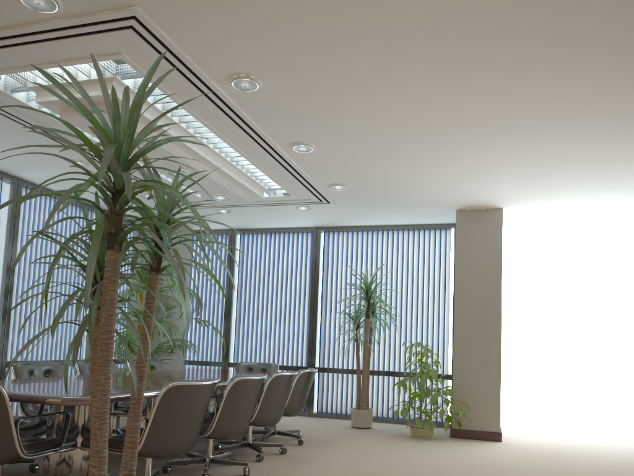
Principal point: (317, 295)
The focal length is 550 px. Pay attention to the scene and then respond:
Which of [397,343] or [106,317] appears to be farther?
[397,343]

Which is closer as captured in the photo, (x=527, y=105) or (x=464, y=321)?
(x=527, y=105)

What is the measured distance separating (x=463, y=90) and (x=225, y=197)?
3.30 meters

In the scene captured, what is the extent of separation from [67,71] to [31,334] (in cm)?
641

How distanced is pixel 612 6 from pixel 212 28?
2.28 m

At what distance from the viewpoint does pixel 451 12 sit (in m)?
3.09

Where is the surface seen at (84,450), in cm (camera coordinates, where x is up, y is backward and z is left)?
(-110, -389, 165)

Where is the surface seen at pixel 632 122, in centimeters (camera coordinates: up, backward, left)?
(141, -444, -256)

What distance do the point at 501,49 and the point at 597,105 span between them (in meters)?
1.21

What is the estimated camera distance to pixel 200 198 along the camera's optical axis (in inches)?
289

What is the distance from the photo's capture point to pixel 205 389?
3.88 metres

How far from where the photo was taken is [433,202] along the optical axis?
279 inches

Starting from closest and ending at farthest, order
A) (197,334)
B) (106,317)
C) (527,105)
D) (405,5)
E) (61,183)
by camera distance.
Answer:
(106,317) < (405,5) < (527,105) < (61,183) < (197,334)

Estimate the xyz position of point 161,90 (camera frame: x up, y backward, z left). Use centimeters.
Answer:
(158, -419, 119)

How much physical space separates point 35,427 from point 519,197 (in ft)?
18.9

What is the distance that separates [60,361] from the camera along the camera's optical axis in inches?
295

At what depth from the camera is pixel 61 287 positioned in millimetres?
7670

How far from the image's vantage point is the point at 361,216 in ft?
26.4

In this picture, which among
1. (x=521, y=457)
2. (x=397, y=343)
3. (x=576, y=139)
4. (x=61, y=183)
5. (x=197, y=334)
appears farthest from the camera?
(x=197, y=334)

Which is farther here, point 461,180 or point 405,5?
point 461,180

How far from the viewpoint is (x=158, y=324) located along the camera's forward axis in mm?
2044

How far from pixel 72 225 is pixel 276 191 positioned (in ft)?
10.0

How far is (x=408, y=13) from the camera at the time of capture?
10.2 feet
